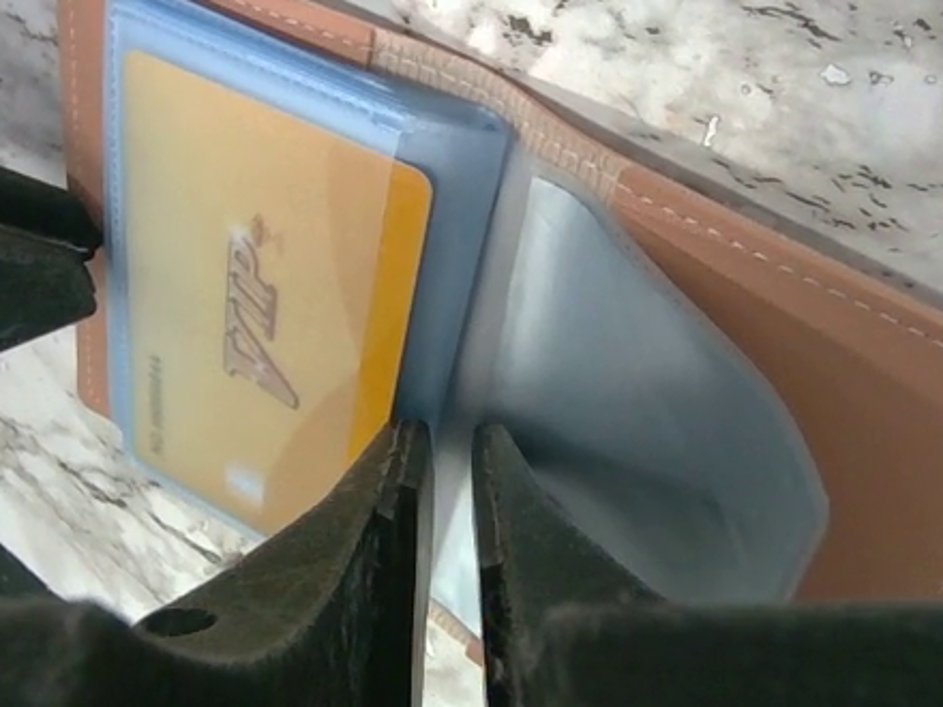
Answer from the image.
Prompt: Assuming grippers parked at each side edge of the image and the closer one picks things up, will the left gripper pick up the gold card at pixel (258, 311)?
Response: yes

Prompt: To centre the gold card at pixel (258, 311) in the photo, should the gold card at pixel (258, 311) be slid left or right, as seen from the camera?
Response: right

